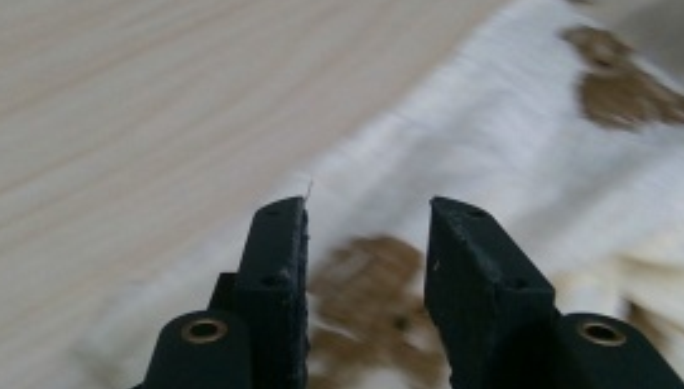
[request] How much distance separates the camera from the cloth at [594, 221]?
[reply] roughly 20.4 cm
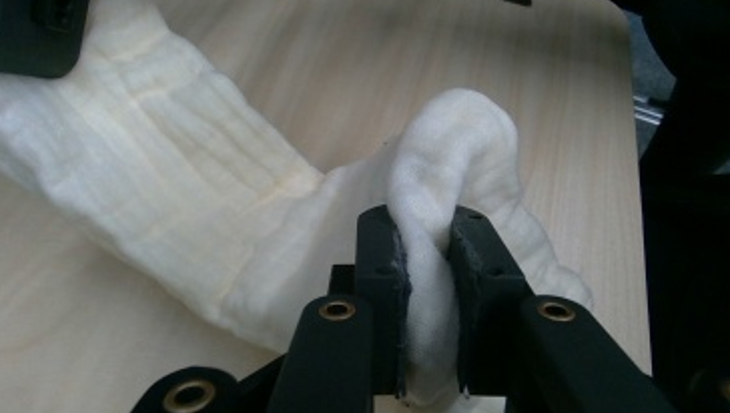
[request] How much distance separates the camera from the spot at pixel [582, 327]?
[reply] roughly 6.6 cm
